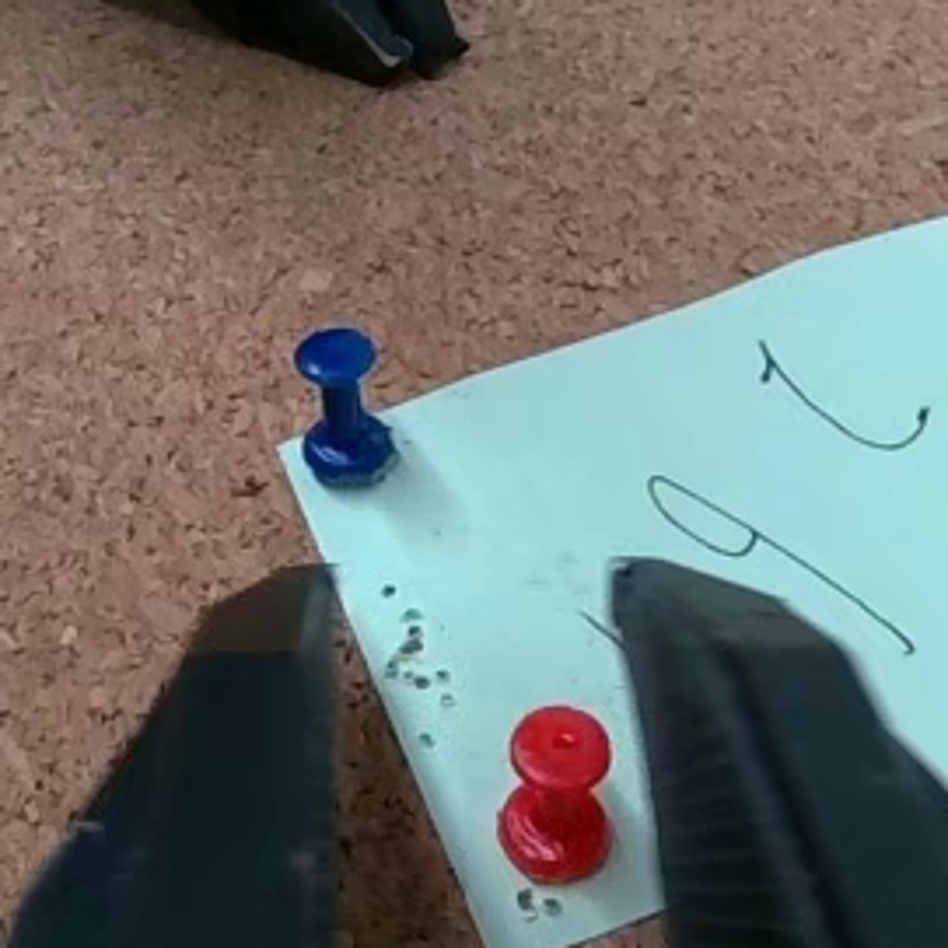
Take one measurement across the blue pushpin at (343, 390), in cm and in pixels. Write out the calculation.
Actual size ~ 1.4 cm
Edge pixels: (338, 326), (351, 487)
Size in the image = sqrt((351 - 338)**2 + (487 - 326)**2) = 162 px
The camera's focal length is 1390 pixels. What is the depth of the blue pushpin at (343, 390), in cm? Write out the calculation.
Distance = focal length * actual size / size in the image = 1390 * 1.4 / 162 = 12.0 cm
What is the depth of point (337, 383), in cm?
11.4
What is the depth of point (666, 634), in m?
0.088
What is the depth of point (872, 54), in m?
0.151
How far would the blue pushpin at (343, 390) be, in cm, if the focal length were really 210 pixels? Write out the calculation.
Distance = focal length * actual size / size in the image = 210 * 1.4 / 162 = 1.8 cm
